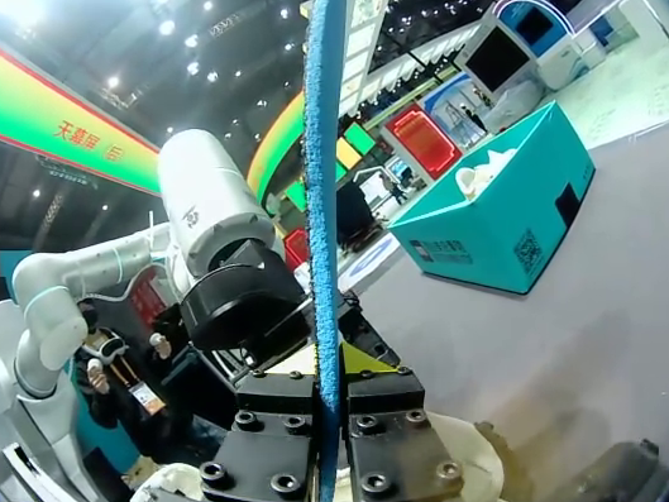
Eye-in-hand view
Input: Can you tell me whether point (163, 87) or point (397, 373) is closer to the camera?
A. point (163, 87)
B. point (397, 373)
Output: B
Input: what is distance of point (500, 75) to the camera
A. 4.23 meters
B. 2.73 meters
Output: A
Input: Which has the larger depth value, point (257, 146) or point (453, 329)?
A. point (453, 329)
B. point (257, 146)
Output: B
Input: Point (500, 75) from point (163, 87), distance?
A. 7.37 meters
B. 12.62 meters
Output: A
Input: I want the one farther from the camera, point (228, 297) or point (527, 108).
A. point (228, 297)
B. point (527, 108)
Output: B
